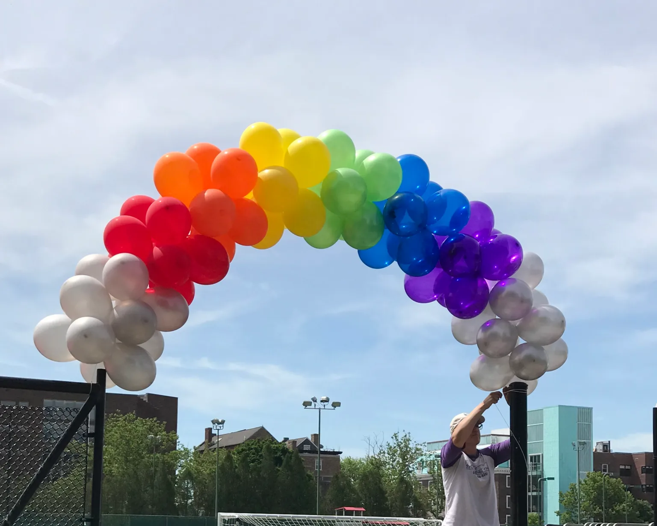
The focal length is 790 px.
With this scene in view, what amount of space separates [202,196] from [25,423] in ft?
6.56

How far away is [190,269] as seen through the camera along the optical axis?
5.83 meters

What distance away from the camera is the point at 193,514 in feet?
129

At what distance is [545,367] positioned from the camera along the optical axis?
6.43 meters

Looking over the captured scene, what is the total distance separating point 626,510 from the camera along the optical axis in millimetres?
59750

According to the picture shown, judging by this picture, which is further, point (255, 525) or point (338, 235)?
point (255, 525)

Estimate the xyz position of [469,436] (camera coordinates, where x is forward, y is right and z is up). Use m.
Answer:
(5.02, 0.89, -1.10)

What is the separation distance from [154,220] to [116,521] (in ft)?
93.4

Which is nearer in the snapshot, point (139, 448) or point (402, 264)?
point (402, 264)

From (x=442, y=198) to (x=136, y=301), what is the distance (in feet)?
8.66

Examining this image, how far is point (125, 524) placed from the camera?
31.1 metres

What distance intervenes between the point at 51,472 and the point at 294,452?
1483 inches

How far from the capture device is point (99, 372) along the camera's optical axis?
5316 millimetres

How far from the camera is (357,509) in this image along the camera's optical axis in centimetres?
3662

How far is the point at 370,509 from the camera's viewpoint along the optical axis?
39.2 meters

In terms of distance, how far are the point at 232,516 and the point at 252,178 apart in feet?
36.7

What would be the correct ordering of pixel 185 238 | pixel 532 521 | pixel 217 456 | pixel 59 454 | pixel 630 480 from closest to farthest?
pixel 59 454 < pixel 185 238 < pixel 217 456 < pixel 532 521 < pixel 630 480

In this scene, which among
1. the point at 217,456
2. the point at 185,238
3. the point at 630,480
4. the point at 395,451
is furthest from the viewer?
the point at 630,480

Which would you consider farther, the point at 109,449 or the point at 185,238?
the point at 109,449

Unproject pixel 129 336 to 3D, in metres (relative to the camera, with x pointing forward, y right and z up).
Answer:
(5.46, -1.37, -0.51)

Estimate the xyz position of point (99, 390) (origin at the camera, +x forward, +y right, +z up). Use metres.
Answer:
(5.21, -1.51, -0.83)

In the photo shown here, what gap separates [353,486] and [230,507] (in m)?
6.24

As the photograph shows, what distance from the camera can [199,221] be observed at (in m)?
5.86
